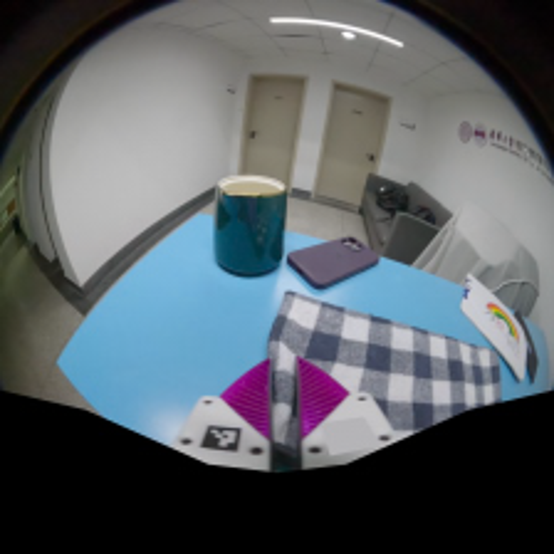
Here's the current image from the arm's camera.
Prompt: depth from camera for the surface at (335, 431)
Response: ~0.07 m

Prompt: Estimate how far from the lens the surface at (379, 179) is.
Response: ~2.71 m

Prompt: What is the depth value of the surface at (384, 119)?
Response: ~2.38 m

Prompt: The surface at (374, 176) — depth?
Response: ~2.72 m

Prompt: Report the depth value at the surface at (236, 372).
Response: ~0.19 m

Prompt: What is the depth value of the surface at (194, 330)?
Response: ~0.22 m

